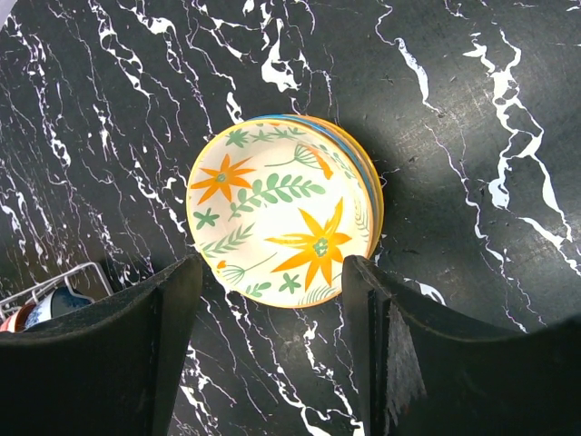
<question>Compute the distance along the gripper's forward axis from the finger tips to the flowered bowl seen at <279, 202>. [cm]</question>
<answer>9.5 cm forward.</answer>
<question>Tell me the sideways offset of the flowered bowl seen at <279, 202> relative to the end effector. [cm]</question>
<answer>About 0.1 cm right, I think.</answer>
